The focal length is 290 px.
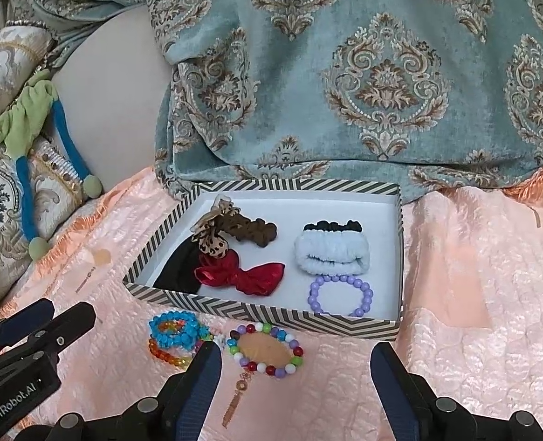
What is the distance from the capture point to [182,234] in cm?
44.0

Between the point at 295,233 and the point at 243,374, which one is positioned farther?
the point at 295,233

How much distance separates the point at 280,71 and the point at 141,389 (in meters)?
0.515

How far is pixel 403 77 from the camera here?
397 millimetres

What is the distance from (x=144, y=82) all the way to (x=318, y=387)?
0.704 m

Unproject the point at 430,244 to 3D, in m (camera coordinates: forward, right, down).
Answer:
(0.292, 0.181, 0.021)

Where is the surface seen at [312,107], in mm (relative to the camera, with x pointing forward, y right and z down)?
(473, 67, -199)

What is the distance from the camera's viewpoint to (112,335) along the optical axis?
303 millimetres

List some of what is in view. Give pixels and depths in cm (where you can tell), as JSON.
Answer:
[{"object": "red bow", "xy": [243, 277], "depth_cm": 31.2}, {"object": "lilac bracelet", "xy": [340, 296]}, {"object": "striped box", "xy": [271, 319], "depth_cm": 26.7}]

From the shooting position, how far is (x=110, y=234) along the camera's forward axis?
50.9 cm

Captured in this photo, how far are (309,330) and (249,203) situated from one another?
10.03 inches

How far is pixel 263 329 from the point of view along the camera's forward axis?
27.3cm

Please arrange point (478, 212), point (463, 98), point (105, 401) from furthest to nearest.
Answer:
point (463, 98) > point (478, 212) > point (105, 401)

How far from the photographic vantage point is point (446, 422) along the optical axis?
0.051 metres

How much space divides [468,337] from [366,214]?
8.58 inches

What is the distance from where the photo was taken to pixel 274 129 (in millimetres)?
519

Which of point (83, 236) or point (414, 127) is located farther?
point (83, 236)

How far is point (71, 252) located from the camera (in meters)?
0.491
